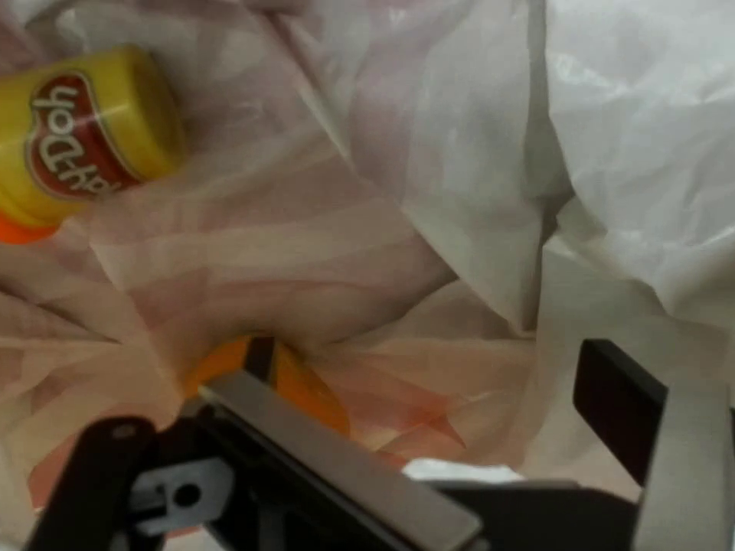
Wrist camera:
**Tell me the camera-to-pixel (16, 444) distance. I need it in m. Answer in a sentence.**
Pixel (16, 444) is at a depth of 0.287 meters.

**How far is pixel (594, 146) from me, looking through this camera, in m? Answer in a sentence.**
Measured from the camera, pixel (594, 146) is 0.178 meters away.

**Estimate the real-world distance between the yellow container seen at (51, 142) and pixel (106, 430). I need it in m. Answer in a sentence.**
The yellow container seen at (51, 142) and pixel (106, 430) are 0.086 meters apart.

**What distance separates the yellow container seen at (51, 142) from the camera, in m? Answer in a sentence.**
Looking through the camera, the yellow container seen at (51, 142) is about 0.144 meters away.

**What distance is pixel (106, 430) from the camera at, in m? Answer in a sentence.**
From where the picture was taken, pixel (106, 430) is about 0.099 meters away.

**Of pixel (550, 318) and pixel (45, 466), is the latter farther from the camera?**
Yes

